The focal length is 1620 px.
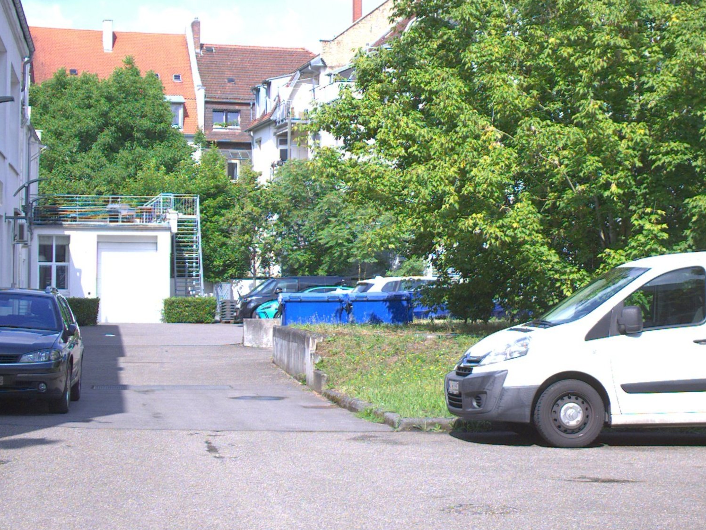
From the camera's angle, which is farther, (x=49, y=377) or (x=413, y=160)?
(x=413, y=160)

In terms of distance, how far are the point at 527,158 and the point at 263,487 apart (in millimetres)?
14770

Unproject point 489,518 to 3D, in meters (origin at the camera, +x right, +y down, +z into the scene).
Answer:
(0.83, 1.54, 9.88)

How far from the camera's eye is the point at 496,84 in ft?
81.1

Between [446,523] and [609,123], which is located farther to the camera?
[609,123]

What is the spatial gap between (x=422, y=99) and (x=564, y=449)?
548 inches

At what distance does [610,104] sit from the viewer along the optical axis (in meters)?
25.3

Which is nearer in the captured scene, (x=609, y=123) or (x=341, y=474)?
(x=341, y=474)

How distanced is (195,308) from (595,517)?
55.5m

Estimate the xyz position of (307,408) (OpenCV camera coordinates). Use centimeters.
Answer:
(-58, 183, 2078)

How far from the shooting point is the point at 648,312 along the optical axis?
1576 centimetres

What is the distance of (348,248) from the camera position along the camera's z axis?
74.2m

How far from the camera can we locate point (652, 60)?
23771 mm

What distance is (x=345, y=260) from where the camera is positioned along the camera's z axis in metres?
73.6

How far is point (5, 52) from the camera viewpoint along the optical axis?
3673 cm

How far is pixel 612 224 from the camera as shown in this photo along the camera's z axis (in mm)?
24829

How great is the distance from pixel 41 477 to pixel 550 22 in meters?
16.4

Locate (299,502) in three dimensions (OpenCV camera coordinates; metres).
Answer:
(-0.36, 1.58, 10.83)

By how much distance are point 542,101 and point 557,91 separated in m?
0.45

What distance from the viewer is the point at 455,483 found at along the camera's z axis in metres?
11.9

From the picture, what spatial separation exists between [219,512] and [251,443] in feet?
17.6

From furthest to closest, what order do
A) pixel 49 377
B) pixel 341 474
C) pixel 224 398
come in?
pixel 224 398 → pixel 49 377 → pixel 341 474

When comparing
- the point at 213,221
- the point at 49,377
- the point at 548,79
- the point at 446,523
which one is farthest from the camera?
the point at 213,221
